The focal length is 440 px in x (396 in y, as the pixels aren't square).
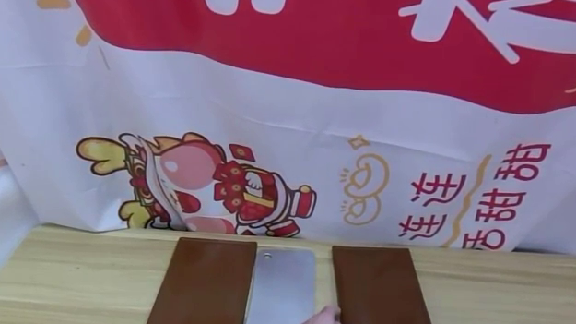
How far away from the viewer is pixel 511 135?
0.539m

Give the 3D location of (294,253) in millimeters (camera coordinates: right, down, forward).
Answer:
(9, 154, 656)

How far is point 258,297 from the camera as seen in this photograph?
590 mm

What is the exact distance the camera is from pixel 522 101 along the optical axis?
0.511m

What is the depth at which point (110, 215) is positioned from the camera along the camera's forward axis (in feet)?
2.275

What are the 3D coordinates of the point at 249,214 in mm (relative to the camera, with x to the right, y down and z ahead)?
(-60, 92, 689)

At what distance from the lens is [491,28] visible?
452mm

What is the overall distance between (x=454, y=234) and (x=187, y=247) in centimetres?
42.7

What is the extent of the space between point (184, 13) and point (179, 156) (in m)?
0.203

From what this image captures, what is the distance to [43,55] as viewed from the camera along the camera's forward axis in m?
0.541

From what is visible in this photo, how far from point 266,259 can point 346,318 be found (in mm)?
152

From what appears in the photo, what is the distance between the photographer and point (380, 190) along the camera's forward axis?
603 millimetres

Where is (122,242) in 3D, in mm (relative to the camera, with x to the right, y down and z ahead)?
(-254, 138, 679)

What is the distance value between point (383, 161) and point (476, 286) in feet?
0.806

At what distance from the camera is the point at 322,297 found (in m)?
0.591

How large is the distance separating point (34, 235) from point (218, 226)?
28.2 cm

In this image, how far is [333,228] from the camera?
659mm
